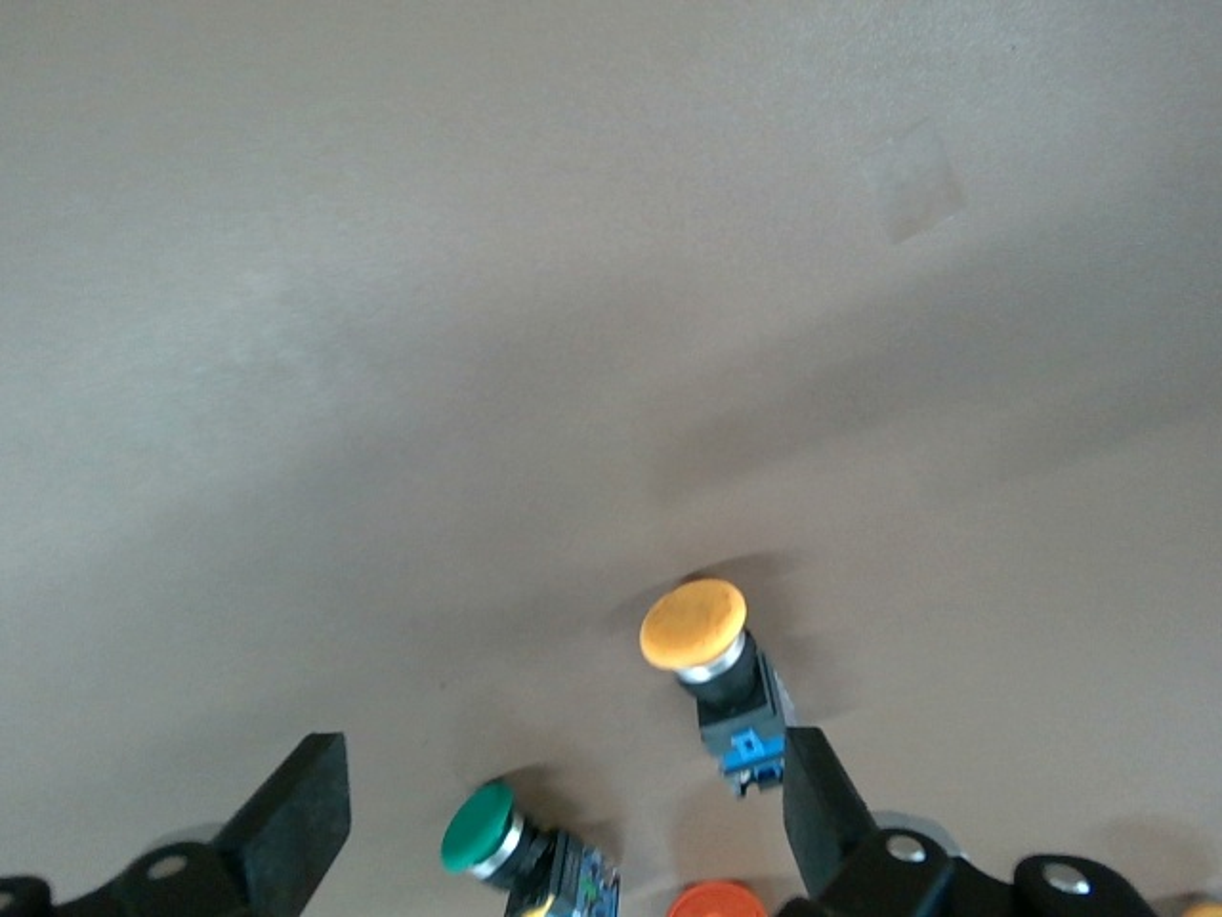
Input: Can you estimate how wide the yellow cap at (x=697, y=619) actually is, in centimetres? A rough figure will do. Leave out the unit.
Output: 4
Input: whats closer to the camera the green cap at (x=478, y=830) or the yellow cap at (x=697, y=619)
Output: yellow cap
